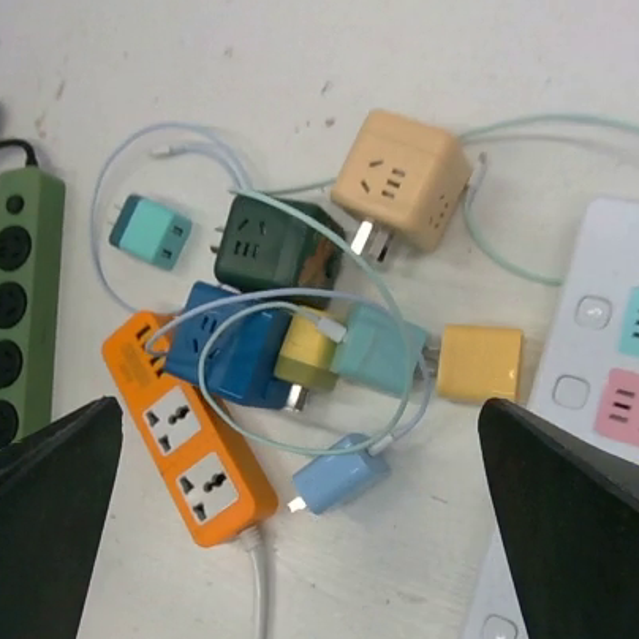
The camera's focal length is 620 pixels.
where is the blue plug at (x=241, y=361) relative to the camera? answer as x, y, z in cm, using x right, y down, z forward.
(-3.6, 1.3, 35.1)
